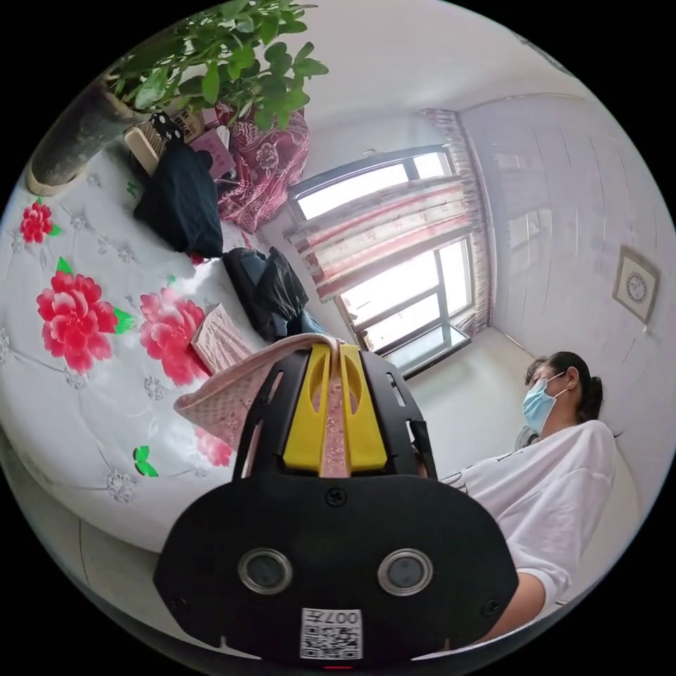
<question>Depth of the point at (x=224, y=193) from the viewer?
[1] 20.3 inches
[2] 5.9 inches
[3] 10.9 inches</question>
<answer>[1] 20.3 inches</answer>
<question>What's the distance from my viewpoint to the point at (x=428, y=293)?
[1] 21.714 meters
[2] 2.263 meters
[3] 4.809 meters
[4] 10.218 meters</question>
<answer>[2] 2.263 meters</answer>
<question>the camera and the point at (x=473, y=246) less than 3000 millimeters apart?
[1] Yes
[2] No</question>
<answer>[1] Yes</answer>
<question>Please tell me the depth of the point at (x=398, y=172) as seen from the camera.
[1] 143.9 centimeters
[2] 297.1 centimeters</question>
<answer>[1] 143.9 centimeters</answer>
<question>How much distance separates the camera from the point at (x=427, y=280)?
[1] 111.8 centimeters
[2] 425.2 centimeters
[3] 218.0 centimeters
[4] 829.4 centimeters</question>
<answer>[3] 218.0 centimeters</answer>
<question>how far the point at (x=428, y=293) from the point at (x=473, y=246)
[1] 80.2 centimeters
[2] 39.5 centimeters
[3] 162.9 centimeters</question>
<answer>[1] 80.2 centimeters</answer>
